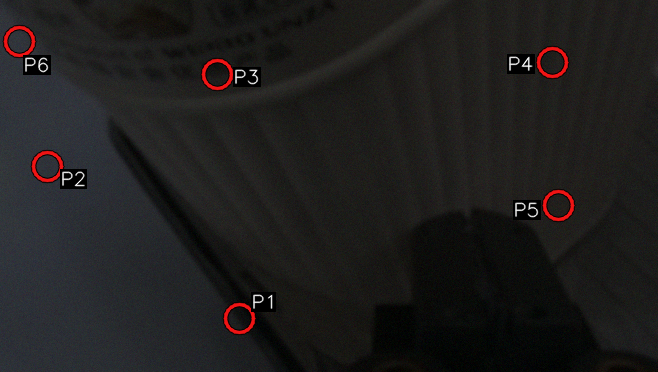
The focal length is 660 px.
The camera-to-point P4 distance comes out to 0.09 m.
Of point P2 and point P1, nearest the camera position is point P1.
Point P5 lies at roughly 0.13 m from the camera.
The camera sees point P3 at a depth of 0.06 m.
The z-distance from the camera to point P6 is 0.25 m.
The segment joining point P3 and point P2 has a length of 0.18 m.
